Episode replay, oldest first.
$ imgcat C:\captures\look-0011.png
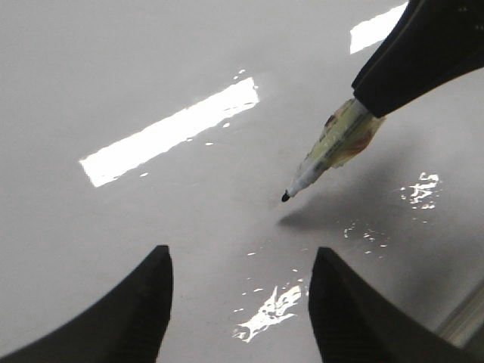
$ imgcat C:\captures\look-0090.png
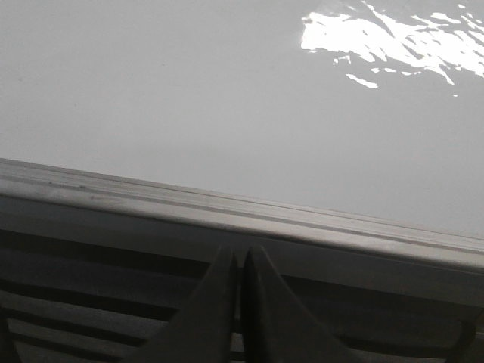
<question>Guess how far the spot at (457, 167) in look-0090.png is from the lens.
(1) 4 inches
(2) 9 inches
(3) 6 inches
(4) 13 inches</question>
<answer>2</answer>
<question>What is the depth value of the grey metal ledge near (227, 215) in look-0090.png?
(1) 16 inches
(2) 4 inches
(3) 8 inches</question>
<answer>3</answer>
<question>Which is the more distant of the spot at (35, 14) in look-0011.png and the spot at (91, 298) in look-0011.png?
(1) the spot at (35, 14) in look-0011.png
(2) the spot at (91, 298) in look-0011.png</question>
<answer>1</answer>
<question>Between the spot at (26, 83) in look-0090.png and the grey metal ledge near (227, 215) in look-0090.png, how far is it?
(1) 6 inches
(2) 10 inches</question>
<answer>1</answer>
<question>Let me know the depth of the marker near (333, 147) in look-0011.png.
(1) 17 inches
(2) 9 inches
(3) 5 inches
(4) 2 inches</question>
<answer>2</answer>
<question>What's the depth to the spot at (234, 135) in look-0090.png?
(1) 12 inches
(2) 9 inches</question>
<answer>2</answer>
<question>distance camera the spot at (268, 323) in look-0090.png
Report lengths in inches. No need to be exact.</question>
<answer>3 inches</answer>
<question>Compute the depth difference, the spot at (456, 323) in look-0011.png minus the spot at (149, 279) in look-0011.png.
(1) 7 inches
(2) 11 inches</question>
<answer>1</answer>
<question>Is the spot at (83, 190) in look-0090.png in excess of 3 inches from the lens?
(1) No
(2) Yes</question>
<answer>2</answer>
